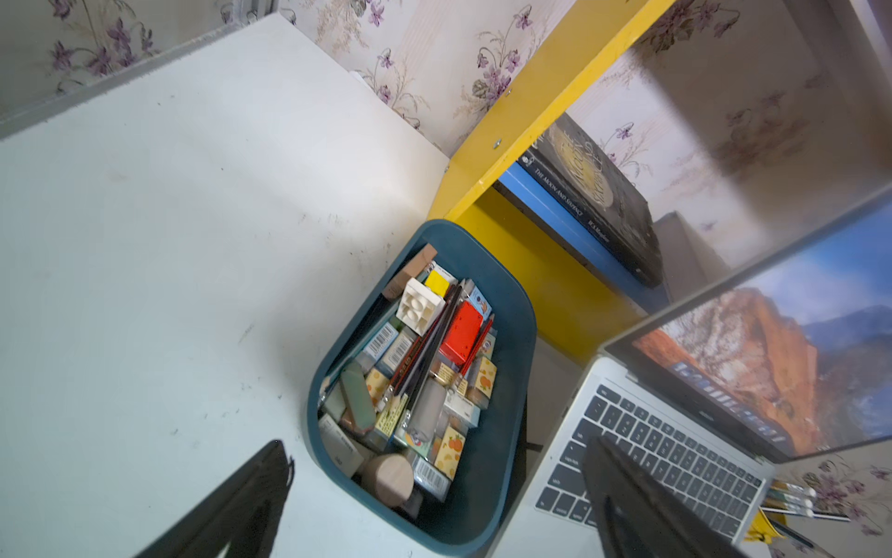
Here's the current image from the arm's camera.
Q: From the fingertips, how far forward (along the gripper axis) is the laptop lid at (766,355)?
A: 11.1 cm
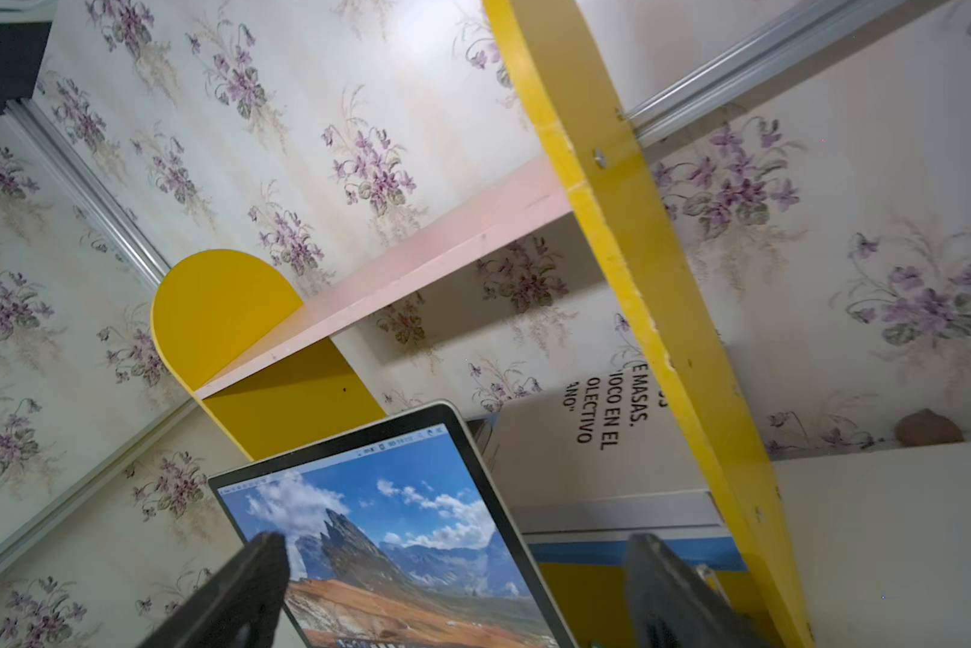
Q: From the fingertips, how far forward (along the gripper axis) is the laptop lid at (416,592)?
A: 11.8 cm
